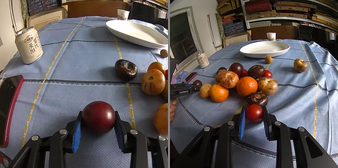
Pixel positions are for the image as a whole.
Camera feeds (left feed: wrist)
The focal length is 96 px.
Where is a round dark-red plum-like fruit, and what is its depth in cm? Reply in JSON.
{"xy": [98, 117], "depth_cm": 9.4}
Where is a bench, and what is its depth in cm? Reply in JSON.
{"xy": [76, 69], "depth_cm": 18.6}
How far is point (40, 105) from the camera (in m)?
0.135
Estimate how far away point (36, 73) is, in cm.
17.8
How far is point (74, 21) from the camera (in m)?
0.439
